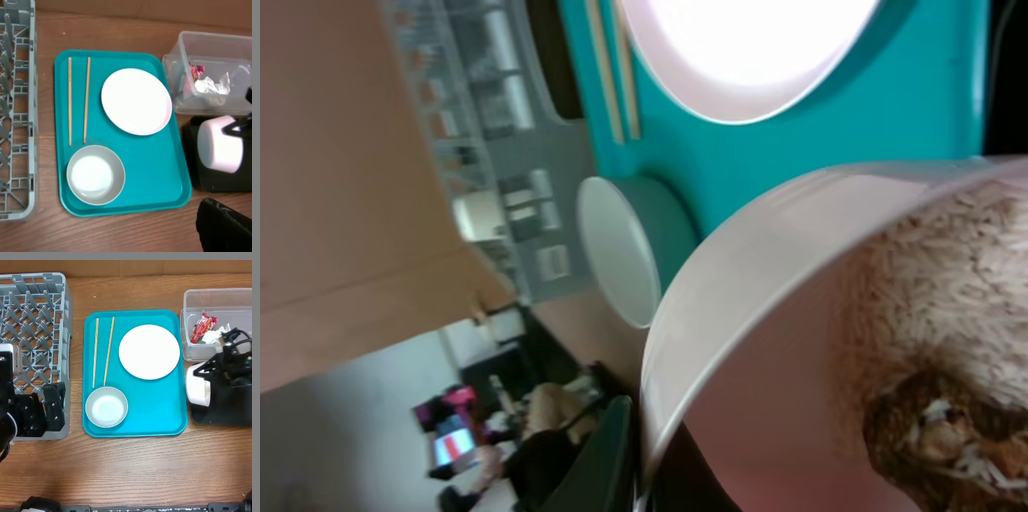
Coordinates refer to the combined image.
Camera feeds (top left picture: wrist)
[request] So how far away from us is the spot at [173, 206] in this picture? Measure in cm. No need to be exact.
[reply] 52 centimetres.
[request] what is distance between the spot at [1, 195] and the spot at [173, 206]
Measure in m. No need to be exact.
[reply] 0.36 metres.
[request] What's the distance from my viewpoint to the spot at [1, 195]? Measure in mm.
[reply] 410 millimetres.
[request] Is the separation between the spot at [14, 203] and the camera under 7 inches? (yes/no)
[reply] No.
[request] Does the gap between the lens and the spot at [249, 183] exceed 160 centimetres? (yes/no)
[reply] No.
